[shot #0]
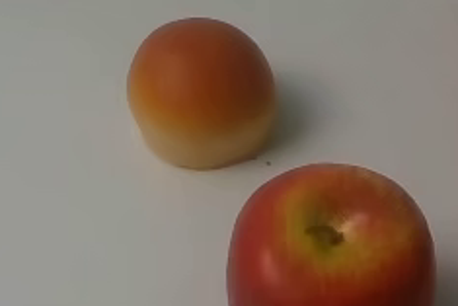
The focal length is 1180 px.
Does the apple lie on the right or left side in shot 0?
Right

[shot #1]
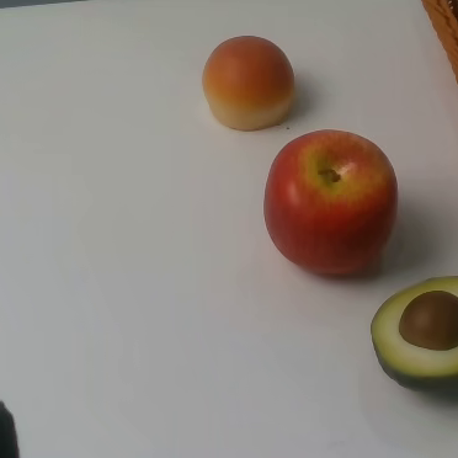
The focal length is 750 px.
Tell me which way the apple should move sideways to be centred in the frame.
Left

